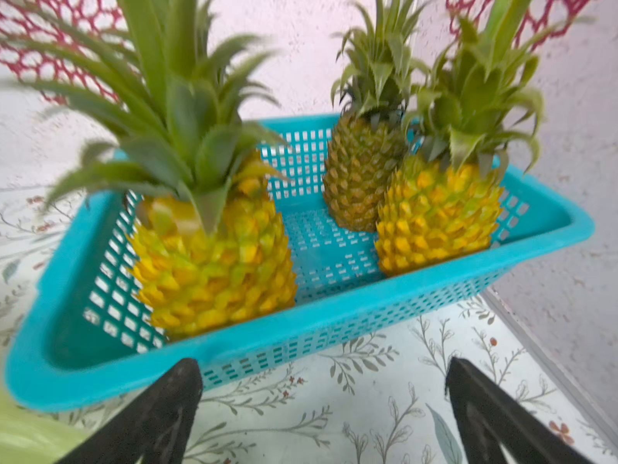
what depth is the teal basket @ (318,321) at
Approx. 0.123 metres
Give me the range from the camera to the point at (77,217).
Approx. 0.180 metres
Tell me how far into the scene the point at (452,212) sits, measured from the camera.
Approx. 0.181 metres
